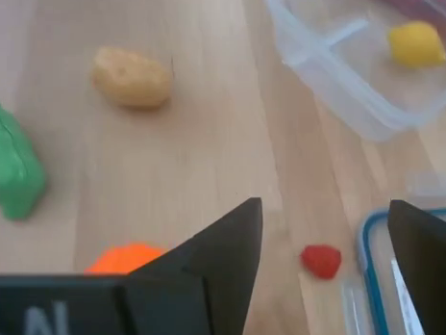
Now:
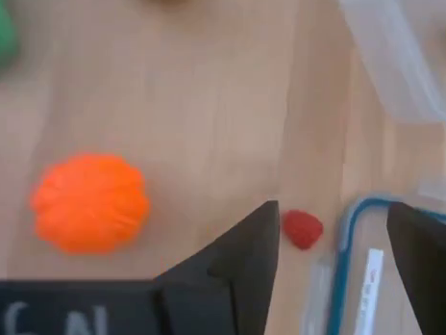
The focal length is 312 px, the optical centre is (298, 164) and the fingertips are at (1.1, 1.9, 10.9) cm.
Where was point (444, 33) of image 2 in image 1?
[385, 59]
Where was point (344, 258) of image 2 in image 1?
[370, 275]
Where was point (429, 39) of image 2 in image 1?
[375, 70]
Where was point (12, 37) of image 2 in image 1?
[45, 172]
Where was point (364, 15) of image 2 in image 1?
[312, 69]
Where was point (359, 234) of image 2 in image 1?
[375, 249]
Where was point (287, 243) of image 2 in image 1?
[312, 277]
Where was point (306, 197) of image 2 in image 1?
[317, 232]
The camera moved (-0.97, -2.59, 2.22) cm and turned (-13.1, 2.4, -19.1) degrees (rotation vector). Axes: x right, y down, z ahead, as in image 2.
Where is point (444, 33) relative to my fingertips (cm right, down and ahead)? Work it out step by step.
Match in image 1: (385, 59)
Lens distortion: small
Corrected for the turn = (385, 59) rotated by (13.1, -2.4, 19.1) degrees = (423, 12)
Disparity in x = 423 − 444 = -21 px
Pixels from centre = 423 − 298 = 125 px
Depth = (focal length × move right − pixels from centre × move ahead) ÷ disparity = (312 × (-0.97) − 125 × 2.22) ÷ (-21) = (-302.64 − 277.5) ÷ (-21) = -580.14 ÷ (-21) = 27.6 cm
Right of the camera ≈ 13.2 cm
Down from the camera ≈ -11.8 cm
Offset = (right, down, depth) − fingertips = (13.2, -11.8, 27.6) − (1.1, 1.9, 10.9) = (12.1, -13.7, 16.7) cm
Would closing now pinch that exact spot? no
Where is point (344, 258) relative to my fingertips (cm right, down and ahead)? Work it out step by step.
Match in image 1: (370, 275)
Lens distortion: small
Corrected for the turn = (370, 275) rotated by (13.1, -2.4, 19.1) degrees = (327, 214)
Disparity in y = 214 − 258 = -44 px
Pixels from centre = 214 − 164 = 50 px
Depth = (focal length × move down − pixels from centre × move ahead) ÷ disparity = (312 × (-2.59) − 50 × 2.22) ÷ (-44) = (-808.08 − 111) ÷ (-44) = -919.08 ÷ (-44) = 20.9 cm
Right of the camera = (x − centre x) × depth ÷ focal length = (344 − 298) × 20.9 ÷ 312 = 3.1 cm
Down from the camera = (y − centre y) × depth ÷ focal length = (258 − 164) × 20.9 ÷ 312 = 6.3 cm
Offset = (right, down, depth) − fingertips = (3.1, 6.3, 20.9) − (1.1, 1.9, 10.9) = (2.0, 4.4, 10.0) cm
Would closing now pinch that exact spot? no
